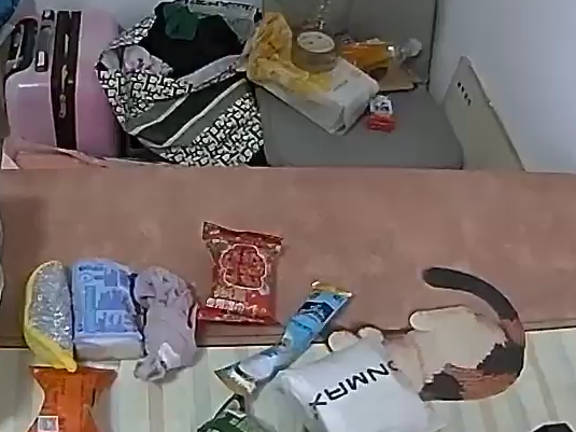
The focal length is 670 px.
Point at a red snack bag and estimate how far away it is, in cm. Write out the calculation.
Location: (239, 275)
Edges: (211, 276), (275, 279)
Size in the image = sqrt((275 - 211)^2 + (279 - 276)^2) = 64 px
Actual size: about 6.7 cm
Depth = focal length * actual size / size in the image = 670 * 6.7 / 64 = 70.1 cm
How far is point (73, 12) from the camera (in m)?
1.391
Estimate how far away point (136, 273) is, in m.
0.689
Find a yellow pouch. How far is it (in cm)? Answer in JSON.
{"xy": [48, 312], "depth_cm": 61.0}
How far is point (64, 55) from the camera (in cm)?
128.0
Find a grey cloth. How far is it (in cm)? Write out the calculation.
Location: (168, 332)
Edges: (162, 270), (169, 374)
Size in the image = sqrt((169 - 162)^2 + (374 - 270)^2) = 104 px
Actual size: about 10.1 cm
Depth = focal length * actual size / size in the image = 670 * 10.1 / 104 = 65.1 cm
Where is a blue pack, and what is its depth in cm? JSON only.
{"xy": [101, 308], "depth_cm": 61.9}
